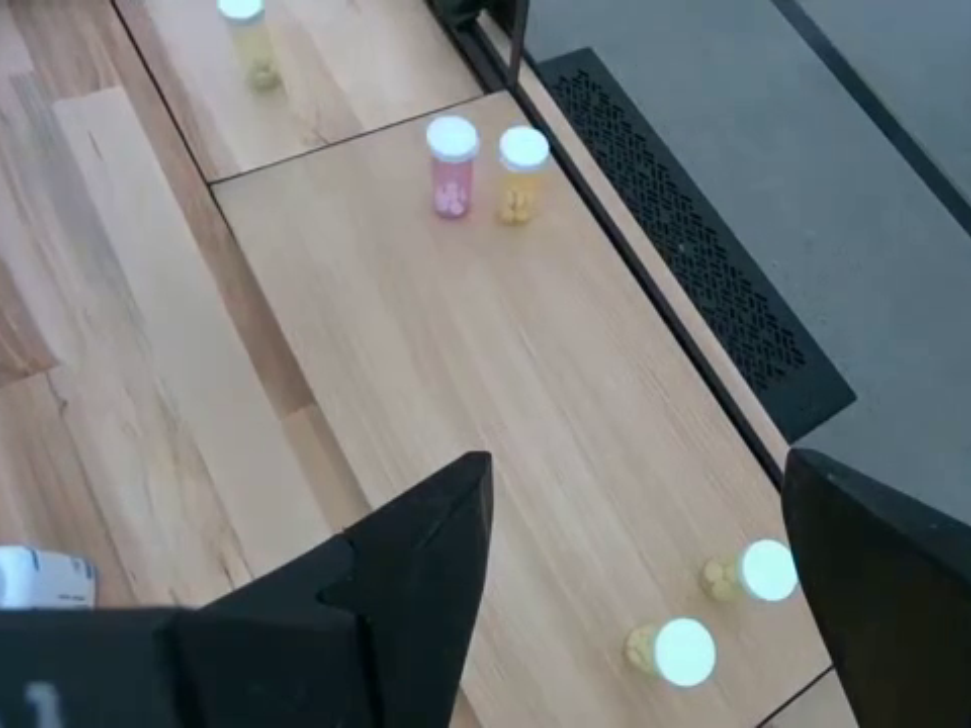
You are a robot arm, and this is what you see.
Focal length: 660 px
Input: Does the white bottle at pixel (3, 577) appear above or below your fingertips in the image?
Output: Below.
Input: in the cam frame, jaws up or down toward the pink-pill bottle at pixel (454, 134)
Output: Up.
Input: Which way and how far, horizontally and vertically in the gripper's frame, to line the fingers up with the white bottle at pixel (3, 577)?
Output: Left: 9.9 in / down: 4.8 in.
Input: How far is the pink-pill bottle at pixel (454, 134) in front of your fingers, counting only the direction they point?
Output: 10.8 in.
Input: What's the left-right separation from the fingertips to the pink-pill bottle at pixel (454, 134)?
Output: Left: 3.1 in.
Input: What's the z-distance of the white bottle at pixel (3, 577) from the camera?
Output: 10.7 in.
